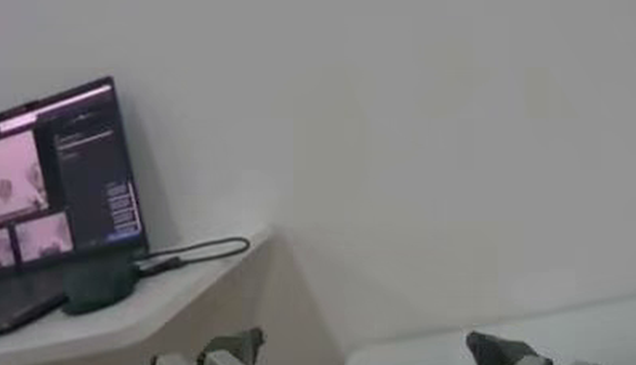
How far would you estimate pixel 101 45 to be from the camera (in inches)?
30.67

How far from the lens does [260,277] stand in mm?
767

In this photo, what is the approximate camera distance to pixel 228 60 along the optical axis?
735 millimetres

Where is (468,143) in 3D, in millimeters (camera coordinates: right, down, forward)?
(193, -50, 670)

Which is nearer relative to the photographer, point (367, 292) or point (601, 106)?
point (601, 106)

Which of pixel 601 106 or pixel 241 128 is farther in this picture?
pixel 241 128

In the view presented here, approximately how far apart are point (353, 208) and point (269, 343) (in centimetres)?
24.3

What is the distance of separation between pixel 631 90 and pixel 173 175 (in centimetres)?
61.6

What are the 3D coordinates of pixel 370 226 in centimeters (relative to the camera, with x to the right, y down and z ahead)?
(7.3, 6.1, 71.6)

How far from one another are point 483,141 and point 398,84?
131 mm

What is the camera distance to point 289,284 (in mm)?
758

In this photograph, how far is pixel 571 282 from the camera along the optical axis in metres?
0.658

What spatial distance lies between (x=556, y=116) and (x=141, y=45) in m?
0.566

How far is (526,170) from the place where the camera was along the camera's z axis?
25.86 inches

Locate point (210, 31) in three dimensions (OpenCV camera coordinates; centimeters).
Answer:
(-14.5, -20.4, 73.6)

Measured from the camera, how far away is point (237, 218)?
30.03 inches

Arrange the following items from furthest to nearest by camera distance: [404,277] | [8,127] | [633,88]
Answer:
[8,127] > [404,277] > [633,88]

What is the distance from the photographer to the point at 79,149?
773 millimetres

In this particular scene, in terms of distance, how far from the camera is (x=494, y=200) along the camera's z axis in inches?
26.40

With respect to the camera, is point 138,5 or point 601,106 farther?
point 138,5

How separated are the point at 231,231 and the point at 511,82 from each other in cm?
43.1

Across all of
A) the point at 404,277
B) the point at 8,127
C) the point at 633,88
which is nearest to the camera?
the point at 633,88

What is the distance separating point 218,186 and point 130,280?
0.240 metres
